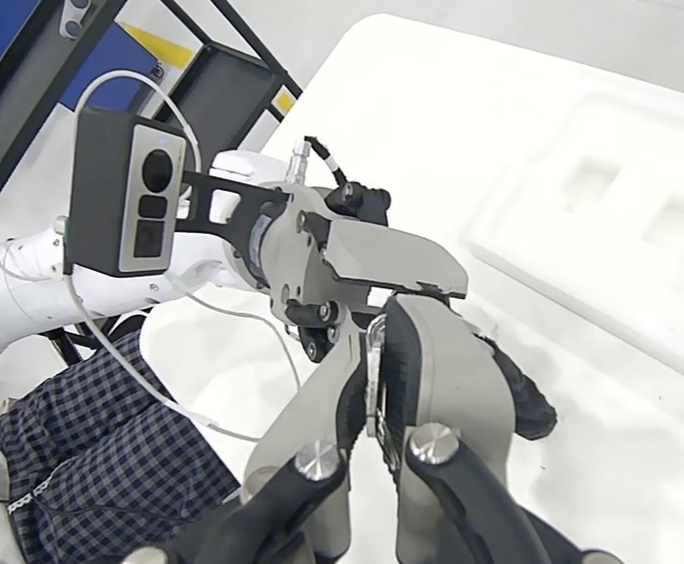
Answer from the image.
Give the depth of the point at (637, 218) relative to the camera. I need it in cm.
Roughly 39 cm

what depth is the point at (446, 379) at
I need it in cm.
Roughly 9 cm

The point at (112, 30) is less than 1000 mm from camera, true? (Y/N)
N

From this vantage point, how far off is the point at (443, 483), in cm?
Roughly 7 cm

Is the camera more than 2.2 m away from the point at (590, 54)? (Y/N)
N

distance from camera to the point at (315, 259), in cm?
Roughly 23 cm

